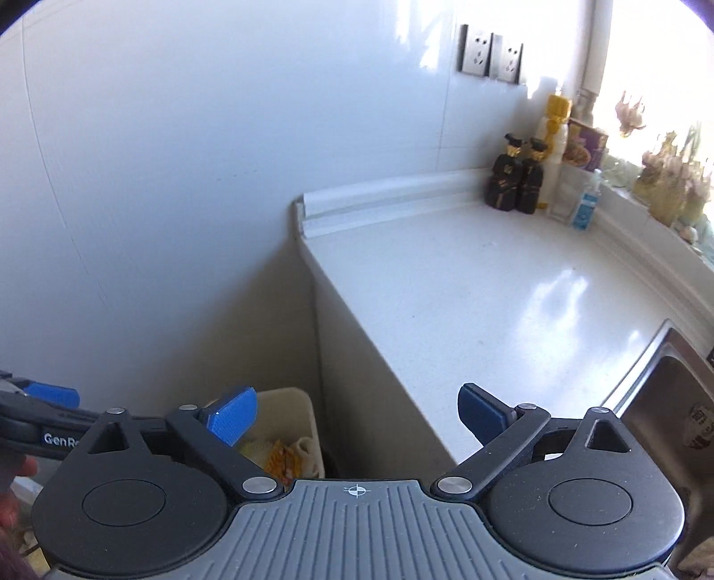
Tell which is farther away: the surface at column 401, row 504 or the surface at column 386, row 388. The surface at column 386, row 388 is the farther one.
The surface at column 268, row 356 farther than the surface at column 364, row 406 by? Looks like 10.8 cm.
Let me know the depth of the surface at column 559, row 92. Its depth is about 52.3 cm.
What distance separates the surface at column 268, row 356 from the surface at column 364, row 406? I'd say 22.1 cm.
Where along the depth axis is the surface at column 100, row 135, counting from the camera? The depth is 25.1 cm.
